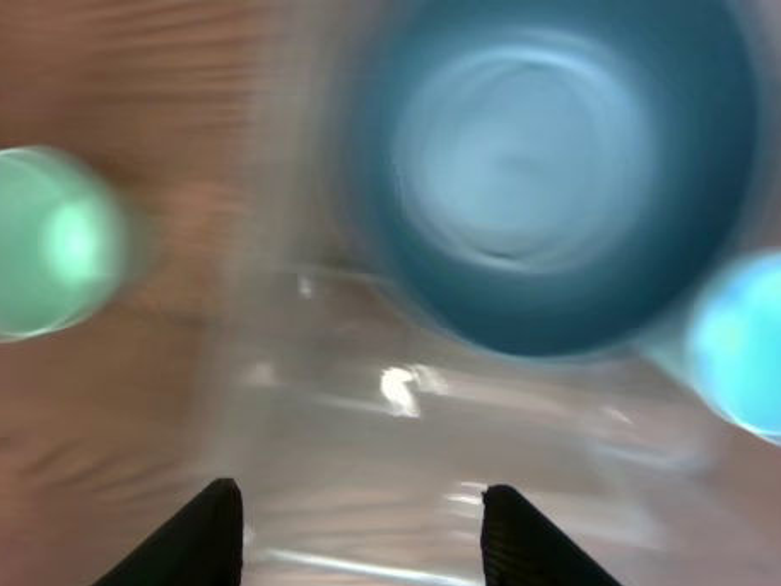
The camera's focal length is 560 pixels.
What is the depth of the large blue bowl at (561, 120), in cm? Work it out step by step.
True size ≈ 19.2 cm
Edges: (344, 178), (763, 178)
Apparent size = 763 − 344 = 419 px
Distance = focal length × true size ÷ apparent size = 560 × 19.2 ÷ 419 = 25.7 cm
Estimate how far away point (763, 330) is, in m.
0.22
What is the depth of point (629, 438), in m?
0.33
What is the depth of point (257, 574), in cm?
34.1
